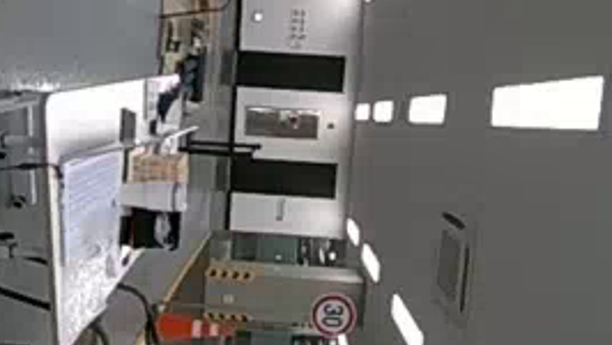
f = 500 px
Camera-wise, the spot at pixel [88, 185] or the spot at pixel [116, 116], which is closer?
The spot at pixel [88, 185]
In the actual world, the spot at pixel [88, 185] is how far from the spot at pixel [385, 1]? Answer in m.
7.83 meters
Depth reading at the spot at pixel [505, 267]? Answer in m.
3.44 meters
